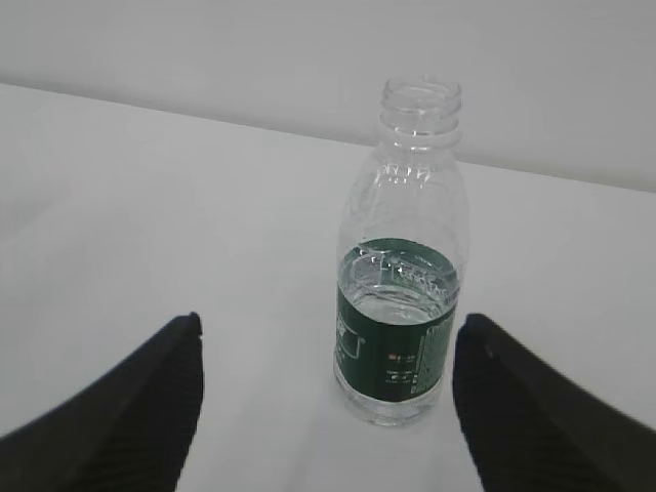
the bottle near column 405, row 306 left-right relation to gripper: Right
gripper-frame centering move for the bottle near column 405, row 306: Right 1.4 in, then down 1.8 in
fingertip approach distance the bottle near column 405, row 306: 3.2 in
